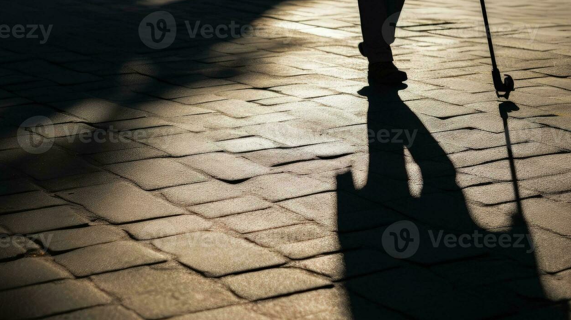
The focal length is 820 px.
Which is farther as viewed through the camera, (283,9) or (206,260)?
(283,9)

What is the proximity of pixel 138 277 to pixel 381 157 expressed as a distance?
1598 mm

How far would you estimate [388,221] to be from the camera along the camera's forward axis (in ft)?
10.1

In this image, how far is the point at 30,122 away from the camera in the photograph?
4303 mm

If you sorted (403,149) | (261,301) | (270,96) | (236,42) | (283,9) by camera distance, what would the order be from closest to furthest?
(261,301)
(403,149)
(270,96)
(236,42)
(283,9)

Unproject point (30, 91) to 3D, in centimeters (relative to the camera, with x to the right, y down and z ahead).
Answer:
(-155, -42, 496)

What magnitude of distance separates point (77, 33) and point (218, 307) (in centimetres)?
489

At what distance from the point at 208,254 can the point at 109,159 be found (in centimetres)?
118

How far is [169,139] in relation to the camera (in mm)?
4061

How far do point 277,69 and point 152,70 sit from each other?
0.86m

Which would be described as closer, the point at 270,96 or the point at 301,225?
the point at 301,225

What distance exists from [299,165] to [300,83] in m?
1.66

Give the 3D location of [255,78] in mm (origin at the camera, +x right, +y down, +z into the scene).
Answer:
(-197, -532, 5396)

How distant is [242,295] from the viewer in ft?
8.17

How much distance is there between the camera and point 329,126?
4335mm

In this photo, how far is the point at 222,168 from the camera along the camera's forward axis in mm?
3635

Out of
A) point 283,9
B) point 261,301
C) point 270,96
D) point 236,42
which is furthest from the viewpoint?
point 283,9

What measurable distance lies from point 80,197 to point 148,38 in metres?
3.54

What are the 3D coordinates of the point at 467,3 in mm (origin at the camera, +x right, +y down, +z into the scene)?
(1925, -1653, 8781)

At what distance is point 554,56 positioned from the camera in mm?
6200

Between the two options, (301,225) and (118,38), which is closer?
(301,225)

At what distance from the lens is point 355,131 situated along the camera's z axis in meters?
4.25

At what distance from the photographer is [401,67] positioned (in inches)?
228
